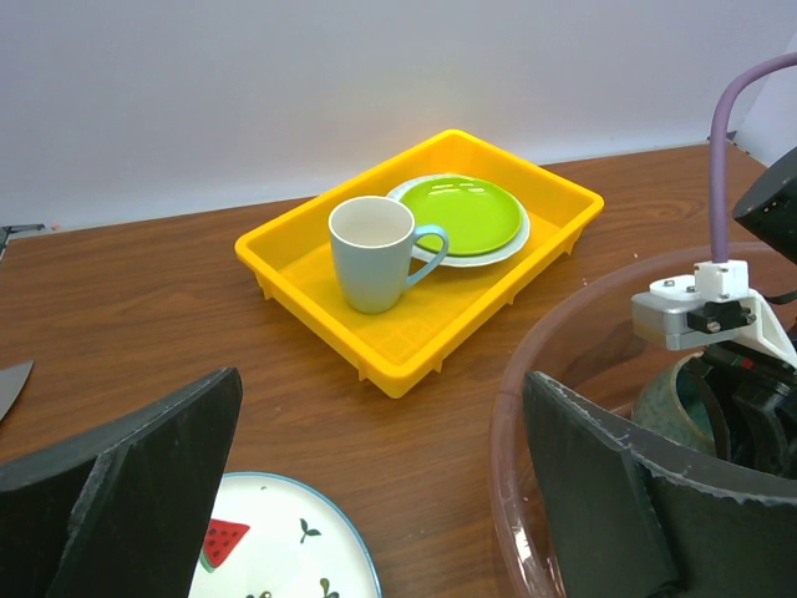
The real-world width of the mug at pixel (375, 233) is close to 4.5 inches.
Seen from the camera, of the lime-green plate at pixel (480, 217) and the mug at pixel (375, 233) the further one is the lime-green plate.
